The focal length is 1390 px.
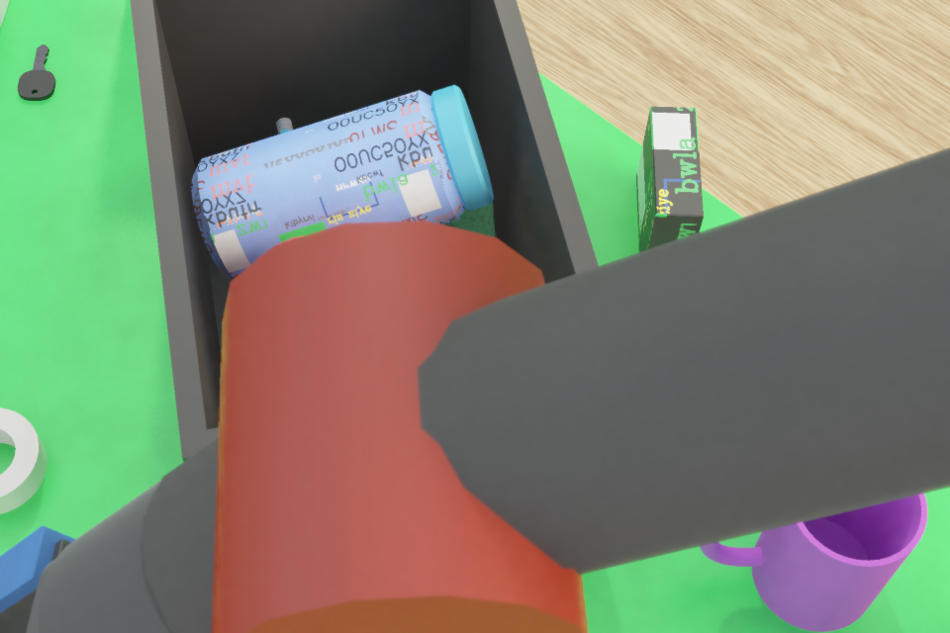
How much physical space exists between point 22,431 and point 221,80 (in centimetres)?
23.3

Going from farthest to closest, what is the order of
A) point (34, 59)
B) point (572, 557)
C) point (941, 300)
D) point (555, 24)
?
1. point (555, 24)
2. point (34, 59)
3. point (572, 557)
4. point (941, 300)

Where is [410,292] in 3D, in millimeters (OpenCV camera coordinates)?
(-17, -6, 366)

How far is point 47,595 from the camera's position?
0.443m

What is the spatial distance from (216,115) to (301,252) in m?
0.490

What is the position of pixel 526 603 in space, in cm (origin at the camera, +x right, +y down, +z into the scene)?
(1.2, 6.9, 33.2)

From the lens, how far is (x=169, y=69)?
2.557 feet

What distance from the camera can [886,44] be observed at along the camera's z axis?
2111mm

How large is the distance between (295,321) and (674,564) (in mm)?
436

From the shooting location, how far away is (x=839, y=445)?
12.07 inches

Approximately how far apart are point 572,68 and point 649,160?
1.276 m

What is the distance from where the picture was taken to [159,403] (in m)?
0.797

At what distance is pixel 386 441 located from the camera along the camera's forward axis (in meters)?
0.343

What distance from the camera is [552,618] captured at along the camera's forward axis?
341mm

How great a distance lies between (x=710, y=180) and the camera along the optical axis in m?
1.966

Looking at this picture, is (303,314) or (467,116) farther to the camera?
(467,116)

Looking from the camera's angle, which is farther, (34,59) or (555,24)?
(555,24)
